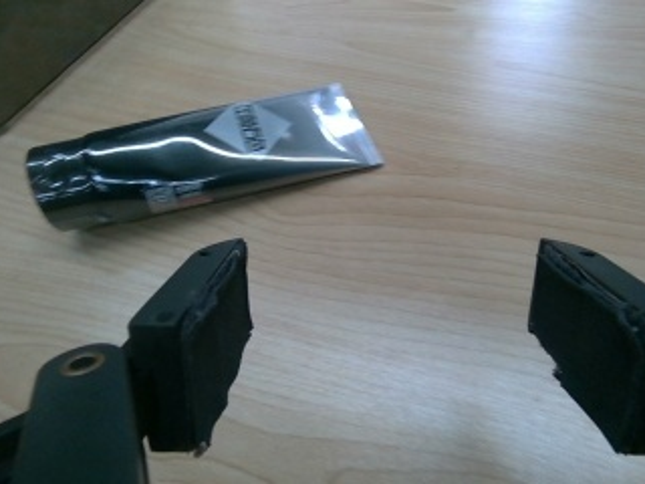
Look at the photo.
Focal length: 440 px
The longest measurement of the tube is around fifteen centimetres.
